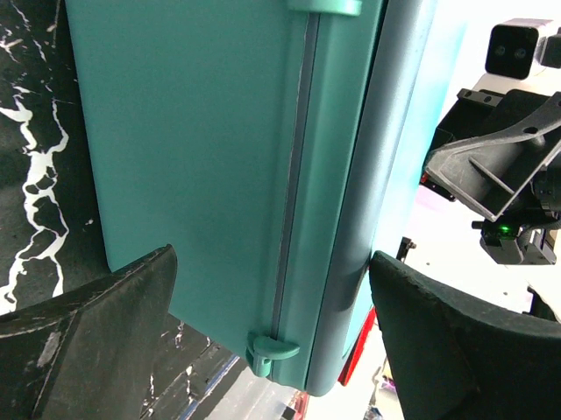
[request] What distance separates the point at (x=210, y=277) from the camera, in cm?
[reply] About 16.0 cm
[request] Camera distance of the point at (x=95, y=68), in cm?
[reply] About 15.1 cm
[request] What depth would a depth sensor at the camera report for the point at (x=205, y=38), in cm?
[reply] About 11.6 cm
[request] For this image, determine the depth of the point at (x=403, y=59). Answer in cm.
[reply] About 9.4 cm
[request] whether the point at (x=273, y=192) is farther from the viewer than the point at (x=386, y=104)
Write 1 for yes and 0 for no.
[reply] 1
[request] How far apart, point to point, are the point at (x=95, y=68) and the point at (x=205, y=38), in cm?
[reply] About 6.6 cm
